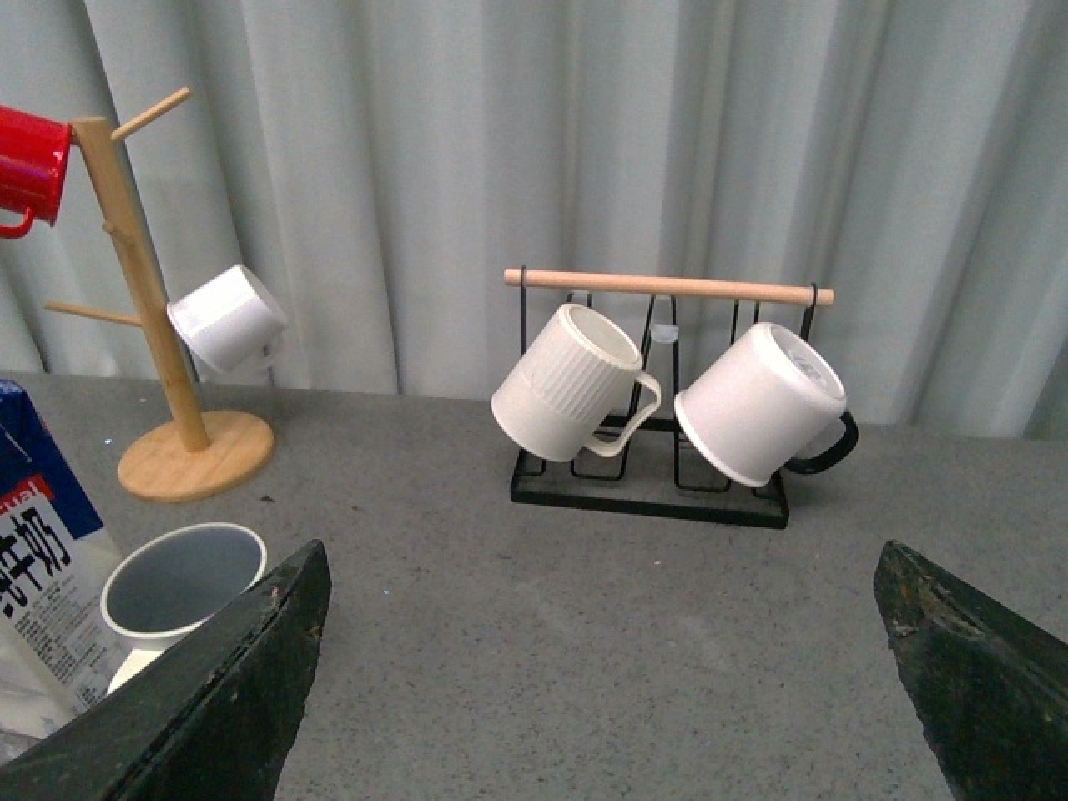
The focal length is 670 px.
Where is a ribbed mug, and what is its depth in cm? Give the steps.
Location: (571, 389)
Edges: (534, 455), (627, 333)
Size in the image = sqrt((627 - 534)^2 + (455 - 333)^2) = 153 px
Actual size ≈ 11.6 cm
Depth = focal length * actual size / size in the image = 670 * 11.6 / 153 = 50.8 cm
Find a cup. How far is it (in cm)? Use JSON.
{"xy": [181, 584], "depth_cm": 38.5}
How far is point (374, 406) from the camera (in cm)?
69.2
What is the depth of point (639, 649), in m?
0.427
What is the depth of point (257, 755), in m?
0.079
